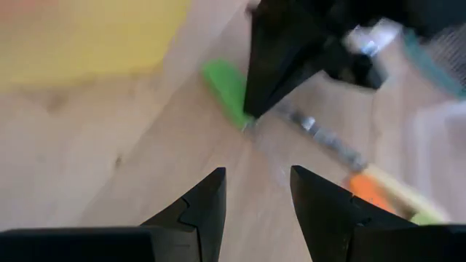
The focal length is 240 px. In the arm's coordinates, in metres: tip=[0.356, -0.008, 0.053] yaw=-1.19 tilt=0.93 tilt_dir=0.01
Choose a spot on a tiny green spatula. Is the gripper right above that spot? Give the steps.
Tiny green spatula: pixel (227, 92)
Where the gripper would land: (211, 200)
Error right in the image ≈ 0.008 m
Error up in the image ≈ 0.090 m
Image right, in the arm's axes = (cos(yaw), sin(yaw)) = (cos(-1.19), sin(-1.19)) = (0.372, -0.928)
Image up, in the arm's axes = (-sin(yaw), cos(yaw)) = (0.928, 0.372)
Move = error right · image right + error up · image up = 0.008 · (0.372, -0.928) + 0.090 · (0.928, 0.372) = (0.086, 0.026) m
Goal = tip + move = (0.356, -0.008) + (0.086, 0.026) = (0.442, 0.018) m
Distance to move = √(0.086² + 0.026²) = 0.090 m
Lined up (within 0.02 m)? 0.090 ≥ 0.02, so no
